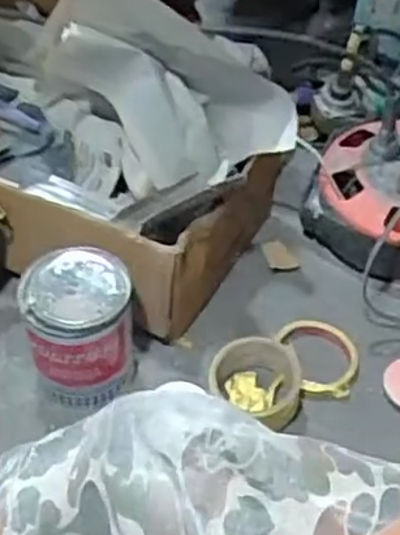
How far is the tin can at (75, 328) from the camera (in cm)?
79.2
